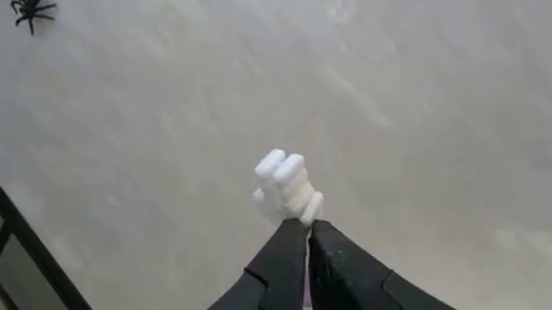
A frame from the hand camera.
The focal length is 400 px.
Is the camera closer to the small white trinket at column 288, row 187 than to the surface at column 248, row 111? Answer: yes
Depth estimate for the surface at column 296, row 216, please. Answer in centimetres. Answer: around 10.5 centimetres
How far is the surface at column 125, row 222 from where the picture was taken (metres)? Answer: around 0.238 metres
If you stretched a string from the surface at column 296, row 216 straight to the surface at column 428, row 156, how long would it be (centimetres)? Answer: around 7.5 centimetres
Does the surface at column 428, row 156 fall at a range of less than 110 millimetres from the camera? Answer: no
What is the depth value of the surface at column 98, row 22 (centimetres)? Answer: around 23.0 centimetres
